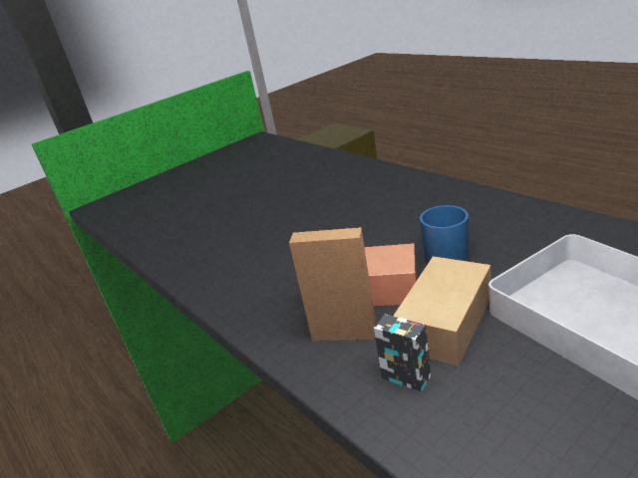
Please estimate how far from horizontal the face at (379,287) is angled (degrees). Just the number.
90

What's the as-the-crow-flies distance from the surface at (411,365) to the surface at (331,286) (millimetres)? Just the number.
149

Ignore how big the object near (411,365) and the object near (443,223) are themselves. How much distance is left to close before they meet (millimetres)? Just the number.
207

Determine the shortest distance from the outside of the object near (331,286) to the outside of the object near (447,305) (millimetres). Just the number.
36

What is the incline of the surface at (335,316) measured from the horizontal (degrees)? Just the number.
90

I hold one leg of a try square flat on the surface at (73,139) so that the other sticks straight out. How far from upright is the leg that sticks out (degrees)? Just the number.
90

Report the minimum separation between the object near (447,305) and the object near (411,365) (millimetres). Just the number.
26

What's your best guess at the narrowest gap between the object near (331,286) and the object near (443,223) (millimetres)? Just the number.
151

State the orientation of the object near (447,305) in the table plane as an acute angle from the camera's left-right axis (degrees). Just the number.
59

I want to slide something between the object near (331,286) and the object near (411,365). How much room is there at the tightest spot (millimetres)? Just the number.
55

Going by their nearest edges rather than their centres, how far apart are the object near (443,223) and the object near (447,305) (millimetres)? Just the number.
31

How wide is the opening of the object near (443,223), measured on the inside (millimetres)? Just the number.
67

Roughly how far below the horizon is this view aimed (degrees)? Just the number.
29

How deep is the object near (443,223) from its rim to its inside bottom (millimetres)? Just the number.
85

